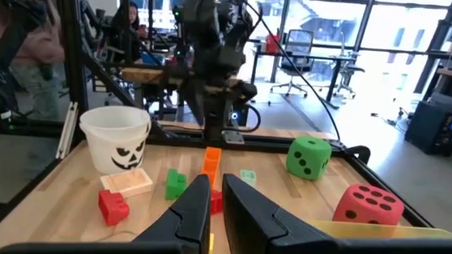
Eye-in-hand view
Please report the left/right offset of the red block seen at <368, 205> from the gripper.
Answer: 25.5 cm to the right
How far should I advance the hand so its fingertips are level with the red block seen at <368, 205>?
Answer: 24.9 cm
Hand frame: the red block seen at <368, 205>'s up/down offset from the tool axis?
Answer: 17.5 cm down
